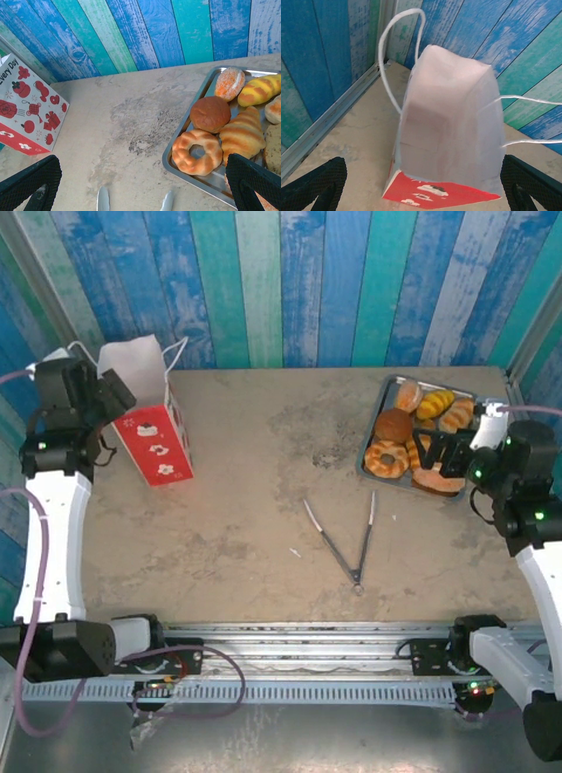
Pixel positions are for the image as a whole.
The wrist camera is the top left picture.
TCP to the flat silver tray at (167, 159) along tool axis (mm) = 225
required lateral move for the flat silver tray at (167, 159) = right
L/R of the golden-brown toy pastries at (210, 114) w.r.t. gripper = right
